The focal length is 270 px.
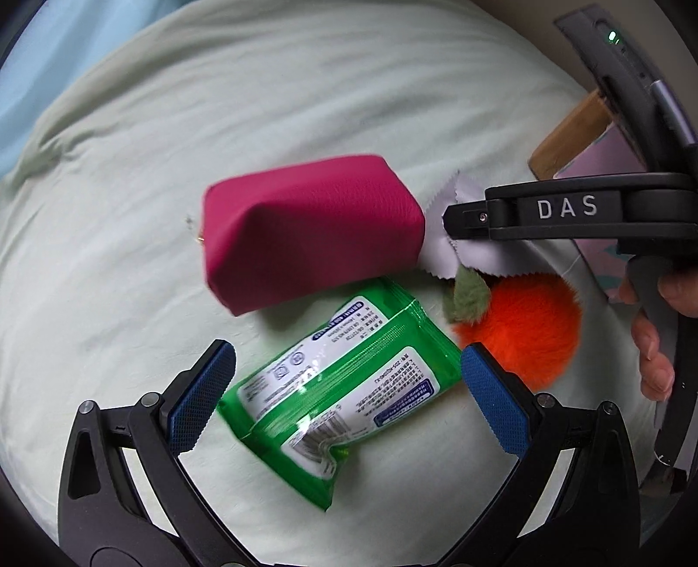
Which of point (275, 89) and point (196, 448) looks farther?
point (275, 89)

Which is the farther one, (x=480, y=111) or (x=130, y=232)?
(x=480, y=111)

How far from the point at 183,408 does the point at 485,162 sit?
0.698 feet

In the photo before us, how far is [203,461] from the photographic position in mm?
100

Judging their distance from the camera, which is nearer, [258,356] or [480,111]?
[258,356]

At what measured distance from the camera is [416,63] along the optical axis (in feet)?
0.59

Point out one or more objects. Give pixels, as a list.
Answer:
- magenta pouch [312,231]
- green wipes pack [336,393]

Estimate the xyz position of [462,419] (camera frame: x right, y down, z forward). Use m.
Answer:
(0.064, 0.081, 0.121)

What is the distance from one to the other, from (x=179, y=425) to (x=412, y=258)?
0.11 m

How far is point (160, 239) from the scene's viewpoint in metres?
0.12

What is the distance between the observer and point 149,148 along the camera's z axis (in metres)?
0.14

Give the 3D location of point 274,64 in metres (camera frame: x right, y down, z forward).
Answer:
(-0.058, -0.168, 0.165)

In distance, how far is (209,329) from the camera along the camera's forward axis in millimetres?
118

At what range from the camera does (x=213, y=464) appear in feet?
0.33

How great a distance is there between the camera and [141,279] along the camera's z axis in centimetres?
11.9

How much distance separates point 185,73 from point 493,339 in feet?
1.00

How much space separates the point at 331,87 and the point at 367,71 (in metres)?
0.04

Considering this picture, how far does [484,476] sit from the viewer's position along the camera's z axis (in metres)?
0.11
